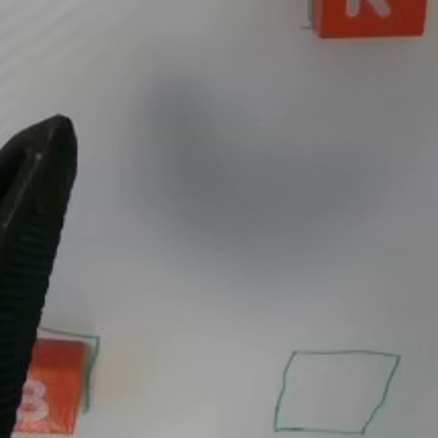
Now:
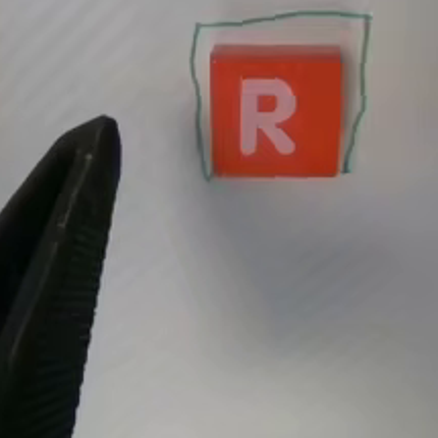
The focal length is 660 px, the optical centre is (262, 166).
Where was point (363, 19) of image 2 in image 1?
[397, 358]
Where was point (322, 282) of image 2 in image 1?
out of view
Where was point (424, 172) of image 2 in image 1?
[409, 436]
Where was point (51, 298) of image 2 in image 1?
on the gripper
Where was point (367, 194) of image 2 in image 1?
out of view
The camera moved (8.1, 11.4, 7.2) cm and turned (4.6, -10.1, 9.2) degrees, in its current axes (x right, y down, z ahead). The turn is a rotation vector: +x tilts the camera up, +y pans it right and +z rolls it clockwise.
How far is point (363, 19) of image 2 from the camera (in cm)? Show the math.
In image 1: (397, 358)
Lens distortion: small
With the camera's turn undone = (397, 358) rotated by (-4.6, 10.1, -9.2) degrees = (566, 394)
Disparity in y = 394 − 19 = 375 px
Pixels from centre = 394 − 166 = 228 px
Depth = (focal length × move down − pixels from centre × move ahead) / disparity = (660 × 11.4 − 228 × 7.2) / 375 = (7524 − 1641.6) / 375 = 5882.4 / 375 = 15.7 cm
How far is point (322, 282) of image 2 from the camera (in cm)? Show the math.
In image 1: out of view, so can't triangulate
Estimated depth ≈ 18.0 cm
